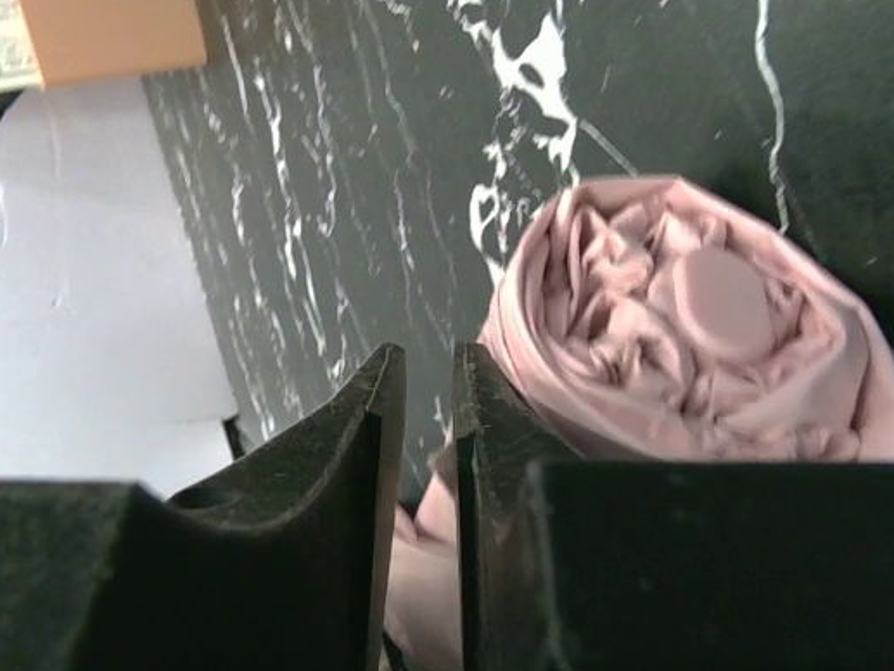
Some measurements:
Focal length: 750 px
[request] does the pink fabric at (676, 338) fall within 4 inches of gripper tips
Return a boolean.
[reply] True
